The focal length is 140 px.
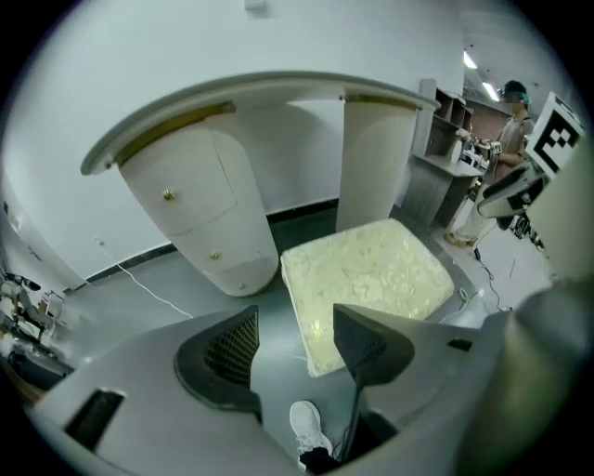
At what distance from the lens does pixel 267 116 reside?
58.1cm

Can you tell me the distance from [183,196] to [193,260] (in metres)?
0.232

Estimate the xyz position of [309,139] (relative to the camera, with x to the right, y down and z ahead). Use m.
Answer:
(0.066, -0.575, 0.724)

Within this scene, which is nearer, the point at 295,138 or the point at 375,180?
the point at 375,180

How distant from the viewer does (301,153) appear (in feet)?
2.524

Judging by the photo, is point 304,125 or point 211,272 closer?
point 211,272

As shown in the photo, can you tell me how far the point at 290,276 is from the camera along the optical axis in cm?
28.2

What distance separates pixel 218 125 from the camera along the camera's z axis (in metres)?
0.253

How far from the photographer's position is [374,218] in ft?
2.043

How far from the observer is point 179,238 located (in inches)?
13.21

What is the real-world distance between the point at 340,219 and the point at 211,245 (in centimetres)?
67.5

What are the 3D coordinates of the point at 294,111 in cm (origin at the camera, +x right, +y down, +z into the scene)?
(-1.9, -67.2, 59.5)

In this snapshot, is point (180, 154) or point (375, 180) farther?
point (375, 180)

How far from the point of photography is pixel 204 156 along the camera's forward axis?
260 millimetres

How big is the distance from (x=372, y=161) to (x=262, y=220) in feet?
1.528

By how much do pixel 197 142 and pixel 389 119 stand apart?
0.559 metres

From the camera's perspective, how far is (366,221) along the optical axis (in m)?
0.650

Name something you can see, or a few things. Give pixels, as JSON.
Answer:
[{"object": "drawer pedestal", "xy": [195, 205]}]
